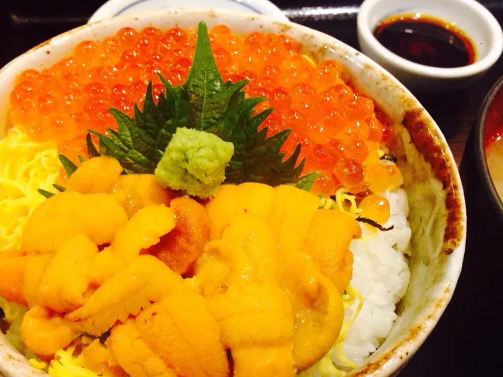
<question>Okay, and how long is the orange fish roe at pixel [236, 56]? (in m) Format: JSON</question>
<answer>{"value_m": 0.135}</answer>
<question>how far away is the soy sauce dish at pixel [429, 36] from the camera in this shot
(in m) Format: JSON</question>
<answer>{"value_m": 0.368}</answer>
